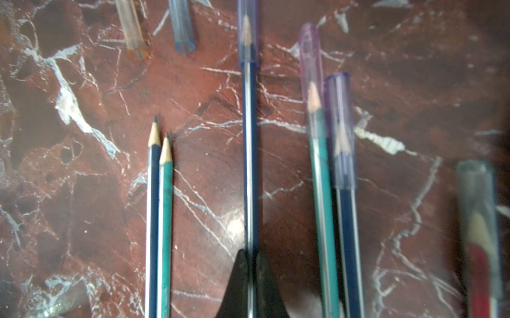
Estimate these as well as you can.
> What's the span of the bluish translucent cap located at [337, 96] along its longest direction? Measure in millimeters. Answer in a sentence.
The longest visible dimension of the bluish translucent cap located at [337, 96] is 46 millimeters.
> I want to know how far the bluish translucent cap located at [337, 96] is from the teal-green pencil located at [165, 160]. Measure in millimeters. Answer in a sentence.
The teal-green pencil located at [165, 160] lies at a distance from the bluish translucent cap located at [337, 96] of about 94 millimeters.
